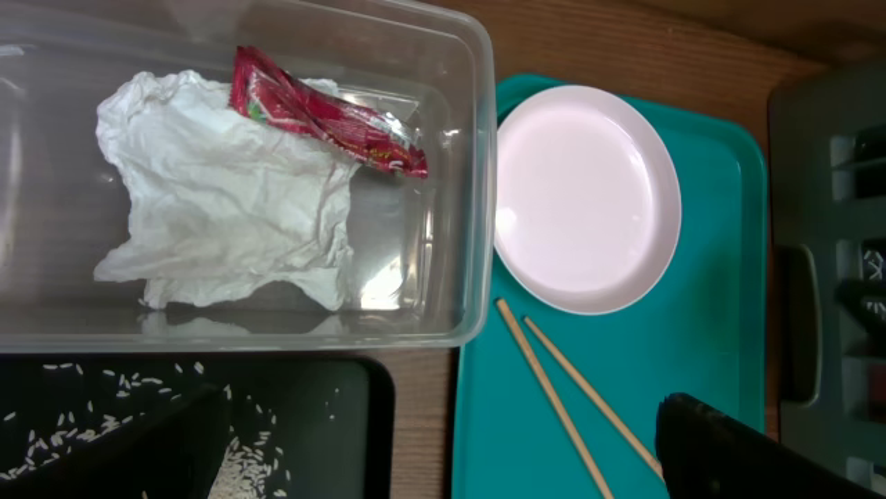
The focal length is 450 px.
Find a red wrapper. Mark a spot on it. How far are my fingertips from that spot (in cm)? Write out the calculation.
Where the fingertips would meet: at (440, 410), depth: about 9.5 cm
Red wrapper: at (272, 97), depth: about 28.2 cm
Ahead = object depth - fingertip depth = 28.2 - 9.5 = 18.7 cm
Right of the fingertips: about -10.8 cm
Down from the fingertips: about -13.0 cm
Straight-line distance = sqrt(ahead^2 + right^2 + down^2) = sqrt(18.7^2 + (-10.8)^2 + (-13.0)^2) = 25.2 cm
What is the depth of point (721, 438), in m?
0.074
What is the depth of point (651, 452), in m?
0.386
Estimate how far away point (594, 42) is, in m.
0.407
